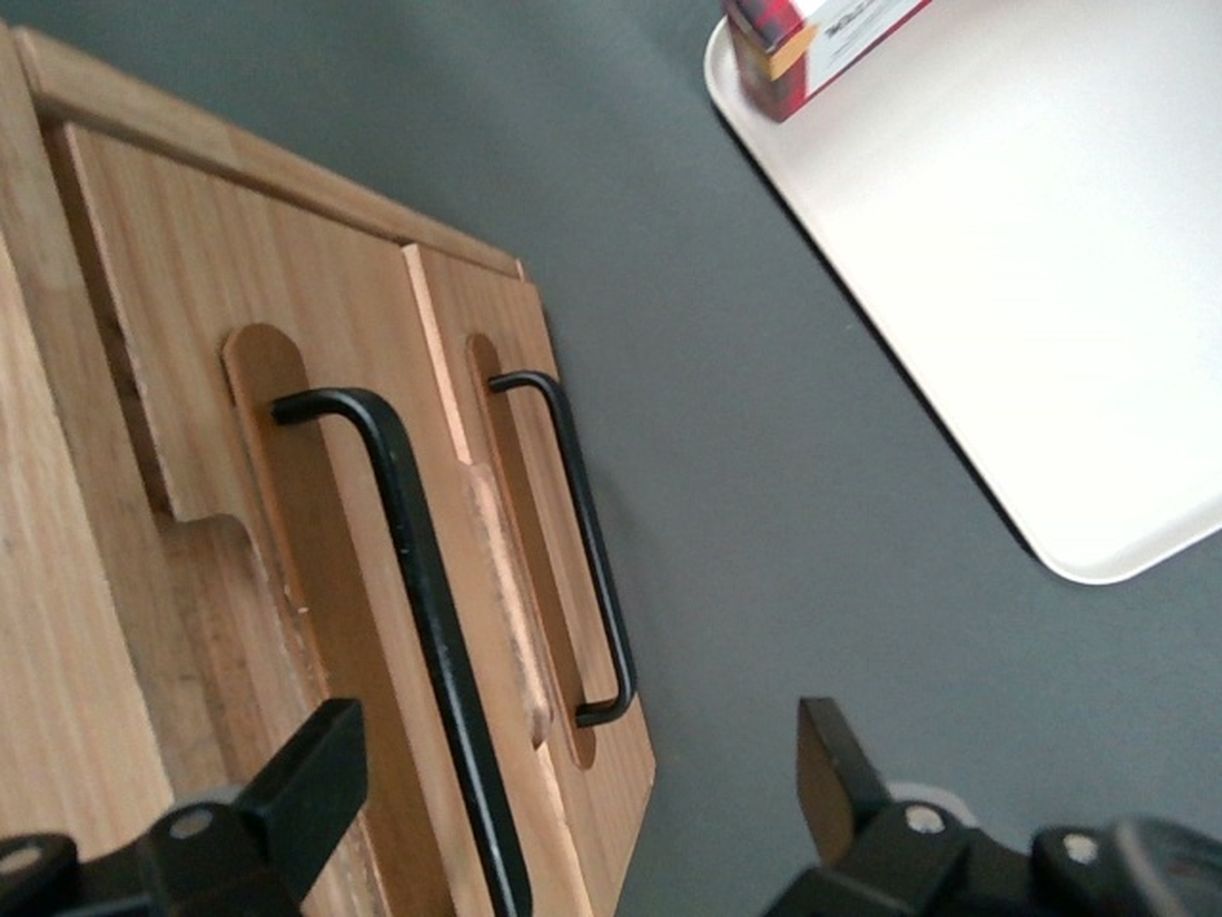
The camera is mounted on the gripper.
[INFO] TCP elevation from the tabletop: 30.8 centimetres.
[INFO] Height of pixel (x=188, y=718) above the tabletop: 32.6 centimetres.
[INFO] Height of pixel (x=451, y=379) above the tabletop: 16.3 centimetres.
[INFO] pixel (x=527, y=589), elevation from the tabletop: 14.5 centimetres.
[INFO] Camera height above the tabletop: 44.9 centimetres.
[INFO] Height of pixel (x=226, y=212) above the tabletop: 26.7 centimetres.
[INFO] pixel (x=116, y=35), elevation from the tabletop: 0.0 centimetres.
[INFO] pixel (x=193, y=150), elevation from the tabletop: 27.7 centimetres.
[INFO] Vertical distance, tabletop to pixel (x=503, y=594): 15.6 centimetres.
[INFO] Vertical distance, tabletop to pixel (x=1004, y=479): 0.0 centimetres.
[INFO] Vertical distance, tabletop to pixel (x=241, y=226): 26.4 centimetres.
